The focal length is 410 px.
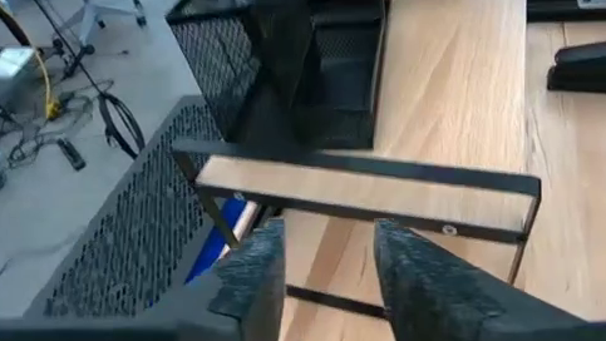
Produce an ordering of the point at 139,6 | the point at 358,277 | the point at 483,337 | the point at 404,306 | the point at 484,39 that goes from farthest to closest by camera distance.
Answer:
the point at 139,6, the point at 358,277, the point at 484,39, the point at 404,306, the point at 483,337

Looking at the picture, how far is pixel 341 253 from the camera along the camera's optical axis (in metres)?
0.380

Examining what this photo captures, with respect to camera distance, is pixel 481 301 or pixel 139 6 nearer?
pixel 481 301

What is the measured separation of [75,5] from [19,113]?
109.8cm

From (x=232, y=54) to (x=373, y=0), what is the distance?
15.2 cm

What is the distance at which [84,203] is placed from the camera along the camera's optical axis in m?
1.577

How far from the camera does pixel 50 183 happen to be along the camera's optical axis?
5.638ft

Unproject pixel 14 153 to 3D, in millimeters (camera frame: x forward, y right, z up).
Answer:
(1949, -1413, 83)

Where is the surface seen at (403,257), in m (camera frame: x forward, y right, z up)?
(0.085, 0.021, -0.018)

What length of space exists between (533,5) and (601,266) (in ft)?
1.322

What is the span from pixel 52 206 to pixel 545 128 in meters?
1.750

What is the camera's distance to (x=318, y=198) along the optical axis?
0.786 ft

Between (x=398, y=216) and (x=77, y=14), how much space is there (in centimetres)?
313.8

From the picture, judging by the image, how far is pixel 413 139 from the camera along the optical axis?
0.256 meters

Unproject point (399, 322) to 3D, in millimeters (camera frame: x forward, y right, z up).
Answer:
(89, 21, -33)

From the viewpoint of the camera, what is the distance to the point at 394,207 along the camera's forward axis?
8.83 inches

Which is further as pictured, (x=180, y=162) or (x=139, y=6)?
(x=139, y=6)

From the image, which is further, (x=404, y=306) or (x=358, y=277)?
(x=358, y=277)

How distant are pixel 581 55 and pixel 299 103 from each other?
343 millimetres

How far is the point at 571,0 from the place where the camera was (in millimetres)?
549

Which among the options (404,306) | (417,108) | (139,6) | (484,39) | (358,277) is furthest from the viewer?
(139,6)

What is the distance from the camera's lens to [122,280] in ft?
1.967

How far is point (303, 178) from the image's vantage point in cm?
25.3
